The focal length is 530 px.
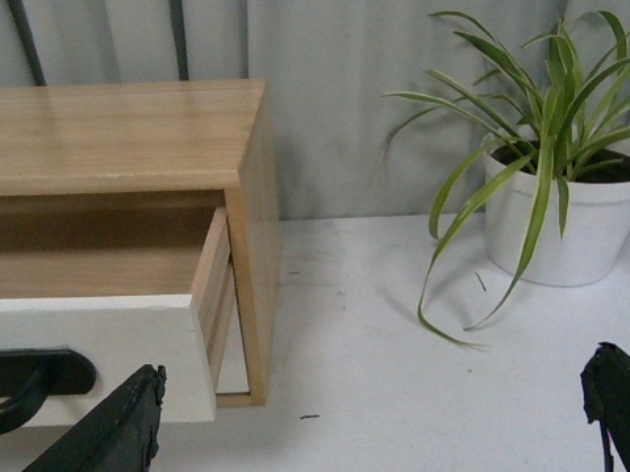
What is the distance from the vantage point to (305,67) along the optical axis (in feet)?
2.013

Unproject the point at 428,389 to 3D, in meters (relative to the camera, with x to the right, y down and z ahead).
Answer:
(0.099, 0.135, 0.455)

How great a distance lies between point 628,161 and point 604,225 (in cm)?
9.8

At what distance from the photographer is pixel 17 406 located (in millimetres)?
225

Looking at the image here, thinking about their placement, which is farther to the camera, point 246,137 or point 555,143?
point 555,143

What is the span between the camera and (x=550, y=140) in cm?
48.6

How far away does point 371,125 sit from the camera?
2.163 ft

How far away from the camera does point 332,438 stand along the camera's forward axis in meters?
0.411

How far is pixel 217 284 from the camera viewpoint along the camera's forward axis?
309 millimetres

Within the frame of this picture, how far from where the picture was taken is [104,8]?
0.572 m

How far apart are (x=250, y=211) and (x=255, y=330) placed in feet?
0.298

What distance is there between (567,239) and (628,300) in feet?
0.338

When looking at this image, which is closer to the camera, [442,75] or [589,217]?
[589,217]

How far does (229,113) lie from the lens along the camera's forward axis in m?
0.447

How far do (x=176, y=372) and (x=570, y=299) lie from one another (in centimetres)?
46.4

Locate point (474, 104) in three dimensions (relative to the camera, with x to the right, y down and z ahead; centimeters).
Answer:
(19.3, -15.9, 63.9)

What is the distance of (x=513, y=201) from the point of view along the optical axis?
557 millimetres

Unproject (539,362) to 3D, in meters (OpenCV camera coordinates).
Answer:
(0.208, 0.117, 0.482)

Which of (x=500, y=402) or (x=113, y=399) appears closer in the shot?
(x=113, y=399)

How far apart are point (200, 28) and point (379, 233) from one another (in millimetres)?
333

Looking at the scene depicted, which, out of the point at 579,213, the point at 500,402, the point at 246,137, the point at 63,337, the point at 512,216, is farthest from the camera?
the point at 512,216

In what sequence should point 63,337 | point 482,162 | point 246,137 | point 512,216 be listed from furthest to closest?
point 482,162
point 512,216
point 246,137
point 63,337

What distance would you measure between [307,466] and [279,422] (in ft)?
0.156
